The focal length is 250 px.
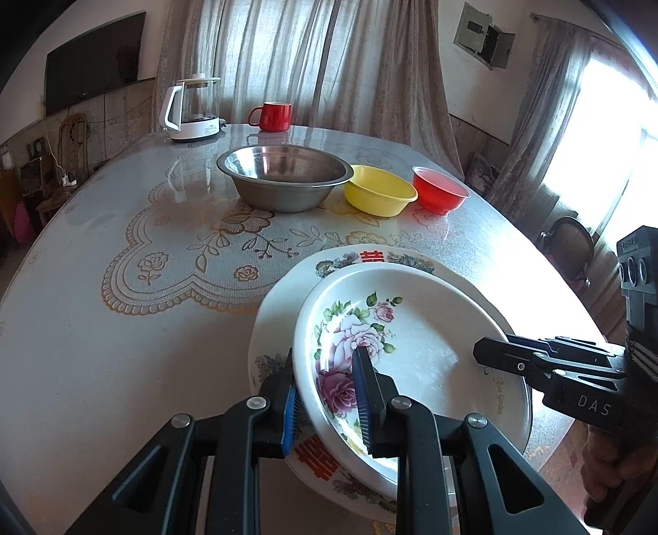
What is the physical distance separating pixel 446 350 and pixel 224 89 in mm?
1900

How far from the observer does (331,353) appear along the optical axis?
129mm

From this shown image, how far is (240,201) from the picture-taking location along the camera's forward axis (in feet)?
0.98

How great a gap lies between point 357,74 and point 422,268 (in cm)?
182.4

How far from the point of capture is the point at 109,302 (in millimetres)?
157

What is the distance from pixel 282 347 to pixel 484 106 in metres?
3.02

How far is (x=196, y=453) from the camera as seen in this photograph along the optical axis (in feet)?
0.20

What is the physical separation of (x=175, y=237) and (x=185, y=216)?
44 millimetres

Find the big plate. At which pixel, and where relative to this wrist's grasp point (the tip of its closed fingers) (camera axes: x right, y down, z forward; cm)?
(280, 325), offset (-2.5, -1.4, 0.5)

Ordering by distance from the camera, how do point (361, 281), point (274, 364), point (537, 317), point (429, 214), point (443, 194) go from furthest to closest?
point (429, 214) → point (443, 194) → point (537, 317) → point (361, 281) → point (274, 364)

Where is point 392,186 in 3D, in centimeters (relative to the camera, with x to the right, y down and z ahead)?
(10.3, -16.0, 36.5)

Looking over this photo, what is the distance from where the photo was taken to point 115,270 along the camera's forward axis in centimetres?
18.0

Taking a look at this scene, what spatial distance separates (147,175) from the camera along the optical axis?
1.066 ft

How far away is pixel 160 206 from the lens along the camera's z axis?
0.870 ft

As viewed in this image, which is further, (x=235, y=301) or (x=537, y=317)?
(x=537, y=317)

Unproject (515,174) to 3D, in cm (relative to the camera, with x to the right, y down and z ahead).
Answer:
(175.2, -105.1, 168.0)

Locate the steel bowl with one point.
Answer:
(284, 177)

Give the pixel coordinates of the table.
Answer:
[103, 350]

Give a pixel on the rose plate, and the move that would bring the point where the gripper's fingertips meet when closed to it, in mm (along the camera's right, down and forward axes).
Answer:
(415, 350), offset (58, 5, 22)

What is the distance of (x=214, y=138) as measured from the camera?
51.2 cm

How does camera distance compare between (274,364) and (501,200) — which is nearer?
(274,364)
